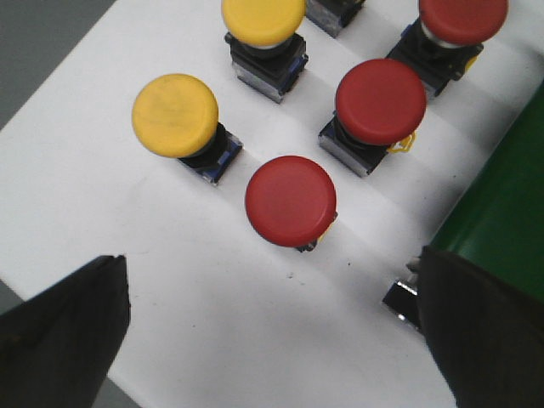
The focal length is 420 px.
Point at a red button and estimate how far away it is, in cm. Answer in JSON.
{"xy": [290, 193], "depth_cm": 17.2}
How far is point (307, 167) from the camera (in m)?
0.174
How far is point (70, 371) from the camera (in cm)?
7.4
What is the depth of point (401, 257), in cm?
23.6
